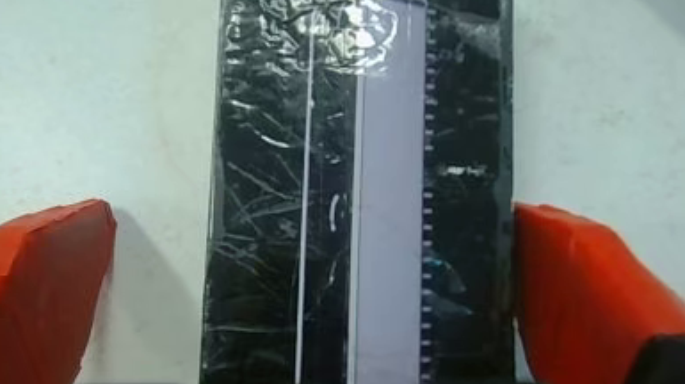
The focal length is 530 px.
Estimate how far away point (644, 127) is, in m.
0.125
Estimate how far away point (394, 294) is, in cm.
9.7
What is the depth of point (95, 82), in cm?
12.3
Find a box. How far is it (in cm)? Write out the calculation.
Position in the image: (358, 269)
Endpoints: (214, 164), (509, 178)
Apparent size = sqrt((509 - 214)**2 + (178 - 164)**2) = 295 px
Real size ~ 5.4 cm
Depth = focal length * real size / apparent size = 530 * 5.4 / 295 = 9.7 cm
